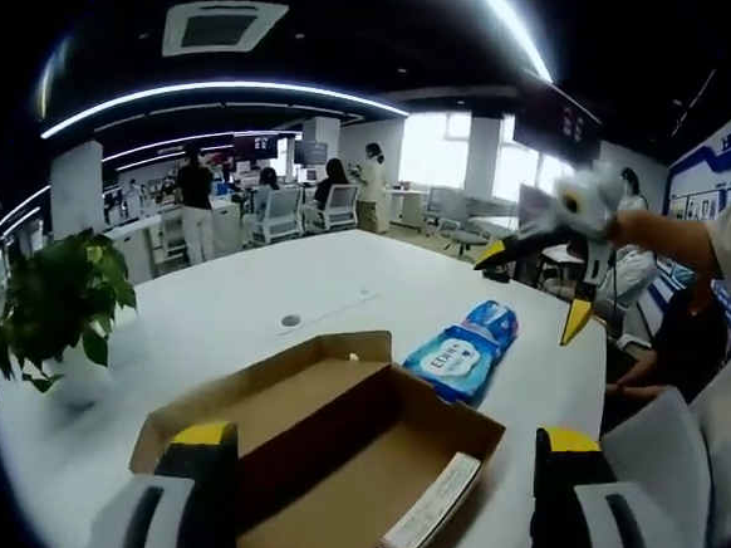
Tell me the distance from the camera to the spot at <526, 337>. Say it as you would aloud. Fifty centimetres
Tell me the distance from the camera to the spot at <315, 272>. Say it as you would aloud. Seventy-nine centimetres
Tell me the distance from the camera to the spot at <270, 199>. Say it as you would aloud. Two hundred thirty-six centimetres
Tell me the distance from the camera to the spot at <211, 352>. Say it as you would aloud. Forty-two centimetres
Tell me the distance from the camera to the spot at <425, 112>. Say it as you would aloud. Four hundred fifty-six centimetres
Tell me the distance from the camera to the spot at <236, 348>. Say it as you would aloud. Forty-three centimetres
How far away from the viewer does the spot at <415, 171> sit? Say it as you would aloud. Four hundred ninety-one centimetres
